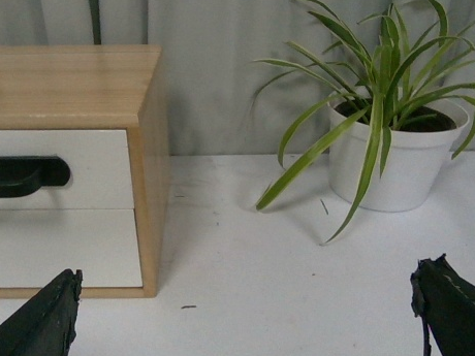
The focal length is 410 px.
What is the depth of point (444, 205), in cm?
58.6
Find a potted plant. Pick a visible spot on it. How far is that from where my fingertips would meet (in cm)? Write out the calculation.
Where the fingertips would meet: pixel (229, 273), depth ≈ 10.0 cm
Potted plant: pixel (389, 104), depth ≈ 53.5 cm
Forward = object depth − fingertip depth = 53.5 − 10.0 = 43.5 cm
Right of the fingertips ≈ 24.5 cm
Down from the fingertips ≈ -12.3 cm
Distance = √(forward² + right² + down²) = √(43.5² + 24.5² + (-12.3)²) = 51.4 cm
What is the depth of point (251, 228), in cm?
54.5
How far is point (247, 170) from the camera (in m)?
0.673
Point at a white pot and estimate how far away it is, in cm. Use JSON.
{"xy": [417, 155], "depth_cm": 51.0}
